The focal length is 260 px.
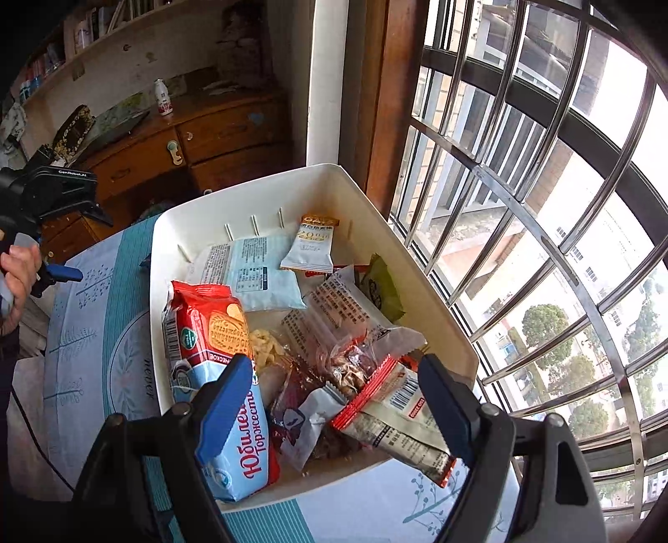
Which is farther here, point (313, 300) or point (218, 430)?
point (313, 300)

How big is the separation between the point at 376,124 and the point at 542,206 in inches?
17.13

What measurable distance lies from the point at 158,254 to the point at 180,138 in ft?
2.086

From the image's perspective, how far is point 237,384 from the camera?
0.301 ft

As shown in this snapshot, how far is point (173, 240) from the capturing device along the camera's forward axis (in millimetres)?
282

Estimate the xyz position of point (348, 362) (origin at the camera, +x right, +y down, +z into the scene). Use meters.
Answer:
(0.010, 0.054, 0.181)

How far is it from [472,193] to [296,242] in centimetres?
40.5

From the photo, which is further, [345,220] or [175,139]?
[175,139]

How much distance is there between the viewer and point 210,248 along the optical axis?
11.85 inches

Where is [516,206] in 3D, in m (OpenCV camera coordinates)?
(0.320, -0.142, 0.350)

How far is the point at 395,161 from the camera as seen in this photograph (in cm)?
65.9

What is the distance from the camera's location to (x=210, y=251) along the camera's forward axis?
29.4cm

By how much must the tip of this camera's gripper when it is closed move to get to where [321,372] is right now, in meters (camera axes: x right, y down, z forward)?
(-0.011, 0.024, 0.046)

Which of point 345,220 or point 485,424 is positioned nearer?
point 485,424

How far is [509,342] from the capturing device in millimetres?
476

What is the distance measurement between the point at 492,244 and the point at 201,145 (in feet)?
2.827

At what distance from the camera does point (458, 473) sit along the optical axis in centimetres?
19.6

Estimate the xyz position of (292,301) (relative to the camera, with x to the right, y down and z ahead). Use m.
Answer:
(-0.039, 0.012, 0.233)

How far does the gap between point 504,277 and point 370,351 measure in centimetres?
41.5

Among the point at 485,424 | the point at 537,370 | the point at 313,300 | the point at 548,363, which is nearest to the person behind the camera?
the point at 485,424

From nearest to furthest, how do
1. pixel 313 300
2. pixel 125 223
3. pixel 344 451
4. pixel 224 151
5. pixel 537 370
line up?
1. pixel 344 451
2. pixel 313 300
3. pixel 537 370
4. pixel 224 151
5. pixel 125 223

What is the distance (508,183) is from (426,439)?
1.452 ft

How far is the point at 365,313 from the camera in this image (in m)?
0.212

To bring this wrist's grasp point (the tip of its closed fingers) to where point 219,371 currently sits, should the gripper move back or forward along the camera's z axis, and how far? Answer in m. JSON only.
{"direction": "forward", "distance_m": 0.024}

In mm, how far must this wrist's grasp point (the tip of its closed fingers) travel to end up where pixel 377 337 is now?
77

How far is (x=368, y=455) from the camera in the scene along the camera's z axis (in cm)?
16.1

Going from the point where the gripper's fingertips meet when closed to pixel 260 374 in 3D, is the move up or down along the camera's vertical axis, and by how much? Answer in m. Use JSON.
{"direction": "down", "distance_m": 0.036}
